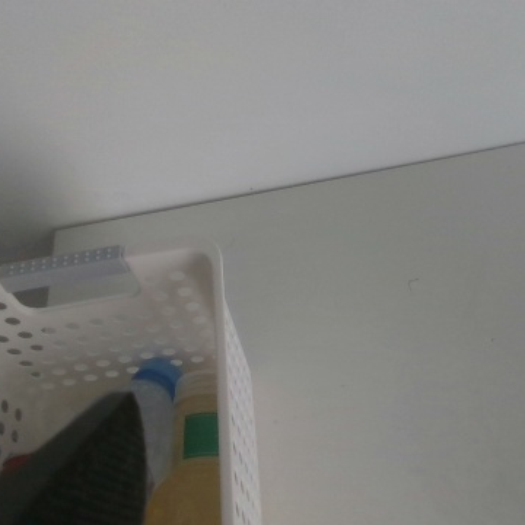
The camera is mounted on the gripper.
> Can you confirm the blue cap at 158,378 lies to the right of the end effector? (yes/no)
no
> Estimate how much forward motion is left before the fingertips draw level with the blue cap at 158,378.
Still 30.6 cm.
